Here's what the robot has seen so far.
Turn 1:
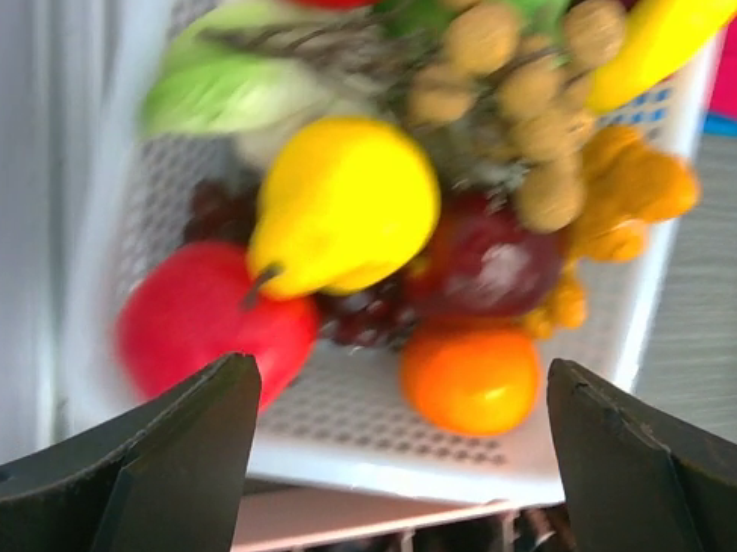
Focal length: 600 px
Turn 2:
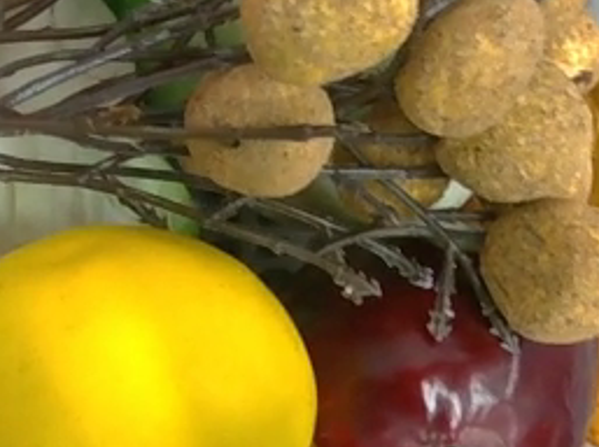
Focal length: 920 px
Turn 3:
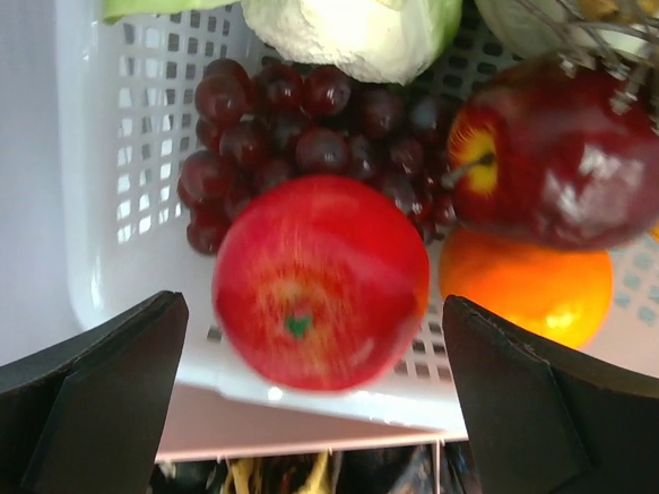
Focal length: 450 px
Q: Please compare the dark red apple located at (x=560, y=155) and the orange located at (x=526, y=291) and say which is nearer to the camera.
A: The dark red apple
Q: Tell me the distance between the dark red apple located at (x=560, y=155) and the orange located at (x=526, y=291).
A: Approx. 7.4 centimeters
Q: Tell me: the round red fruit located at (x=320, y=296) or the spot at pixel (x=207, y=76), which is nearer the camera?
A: The round red fruit located at (x=320, y=296)
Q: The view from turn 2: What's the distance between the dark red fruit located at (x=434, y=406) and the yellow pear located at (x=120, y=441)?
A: Approx. 7.0 centimeters
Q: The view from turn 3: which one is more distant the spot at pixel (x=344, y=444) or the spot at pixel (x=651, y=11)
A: The spot at pixel (x=344, y=444)
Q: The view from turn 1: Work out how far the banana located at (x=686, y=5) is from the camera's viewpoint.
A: Approx. 25.5 centimeters
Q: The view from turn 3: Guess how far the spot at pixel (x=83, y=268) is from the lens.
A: Approx. 16.0 centimeters
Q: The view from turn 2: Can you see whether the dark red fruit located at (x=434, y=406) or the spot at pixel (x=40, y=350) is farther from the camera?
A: The dark red fruit located at (x=434, y=406)
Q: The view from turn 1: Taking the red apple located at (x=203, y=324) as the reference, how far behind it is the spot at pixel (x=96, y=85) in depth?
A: Approx. 15.3 centimeters
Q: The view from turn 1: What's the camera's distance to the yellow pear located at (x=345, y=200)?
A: Approx. 21.9 centimeters
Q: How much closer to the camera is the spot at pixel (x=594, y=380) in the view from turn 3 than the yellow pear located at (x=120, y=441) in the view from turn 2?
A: 5.7 centimeters
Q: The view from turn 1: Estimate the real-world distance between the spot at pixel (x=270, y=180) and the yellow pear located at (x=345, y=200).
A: Approx. 3.7 centimeters
